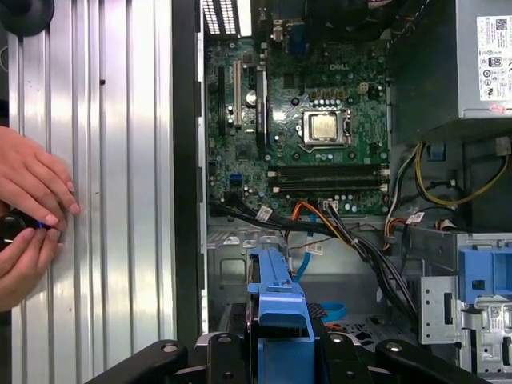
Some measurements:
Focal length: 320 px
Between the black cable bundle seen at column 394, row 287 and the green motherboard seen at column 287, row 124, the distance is 24.3cm.
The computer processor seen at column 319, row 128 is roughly 5.4cm across.
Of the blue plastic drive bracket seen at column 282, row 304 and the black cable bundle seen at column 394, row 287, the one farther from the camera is the black cable bundle.
